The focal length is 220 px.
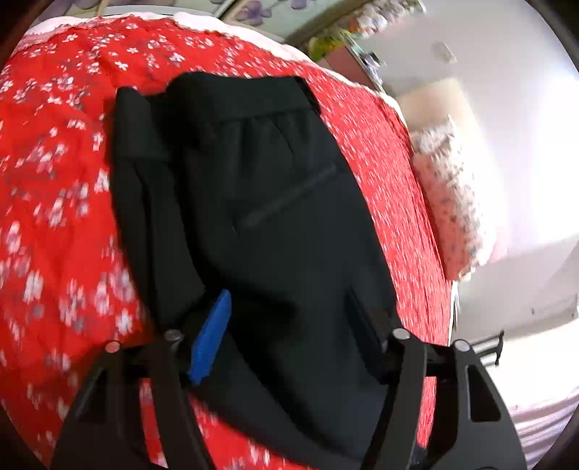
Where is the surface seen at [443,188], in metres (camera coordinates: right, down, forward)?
(0.716, -0.228, 0.836)

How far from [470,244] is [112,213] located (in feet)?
4.12

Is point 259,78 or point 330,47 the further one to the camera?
point 330,47

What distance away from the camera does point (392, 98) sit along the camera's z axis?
1.15 metres

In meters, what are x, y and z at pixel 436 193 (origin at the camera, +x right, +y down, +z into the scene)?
(0.687, -0.206, 0.863)

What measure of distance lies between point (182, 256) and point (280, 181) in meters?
0.08

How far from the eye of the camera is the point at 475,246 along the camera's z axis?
83.9 centimetres

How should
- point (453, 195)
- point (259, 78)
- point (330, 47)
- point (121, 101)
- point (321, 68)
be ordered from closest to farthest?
1. point (121, 101)
2. point (259, 78)
3. point (321, 68)
4. point (453, 195)
5. point (330, 47)

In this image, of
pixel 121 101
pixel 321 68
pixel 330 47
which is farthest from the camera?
pixel 330 47

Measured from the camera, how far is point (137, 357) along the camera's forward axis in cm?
6.0

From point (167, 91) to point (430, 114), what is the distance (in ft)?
5.55

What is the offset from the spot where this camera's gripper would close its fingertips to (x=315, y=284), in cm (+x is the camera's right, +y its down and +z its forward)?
(1.8, -0.2, 2.0)

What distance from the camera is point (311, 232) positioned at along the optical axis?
0.513 feet

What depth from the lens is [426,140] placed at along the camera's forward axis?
108.8 cm

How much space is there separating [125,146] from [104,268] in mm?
60

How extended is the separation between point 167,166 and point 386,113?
0.94 m

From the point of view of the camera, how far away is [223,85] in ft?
0.38

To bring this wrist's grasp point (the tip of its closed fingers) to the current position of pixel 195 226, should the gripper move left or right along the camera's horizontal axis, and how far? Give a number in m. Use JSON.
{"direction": "left", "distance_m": 0.046}

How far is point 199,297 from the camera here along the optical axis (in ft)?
0.34

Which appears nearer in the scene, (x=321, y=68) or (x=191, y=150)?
(x=191, y=150)

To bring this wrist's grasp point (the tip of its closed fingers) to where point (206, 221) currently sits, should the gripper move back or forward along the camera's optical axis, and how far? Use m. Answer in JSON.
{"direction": "back", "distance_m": 0.023}

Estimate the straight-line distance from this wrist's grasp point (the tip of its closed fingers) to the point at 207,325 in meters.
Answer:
0.06

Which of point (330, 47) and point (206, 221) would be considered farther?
point (330, 47)

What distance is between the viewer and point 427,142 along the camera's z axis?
1.08 metres

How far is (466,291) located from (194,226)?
237.0 centimetres

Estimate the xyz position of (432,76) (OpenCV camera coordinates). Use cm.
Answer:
(107.8, -121.2, 107.2)

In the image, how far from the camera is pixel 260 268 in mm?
123
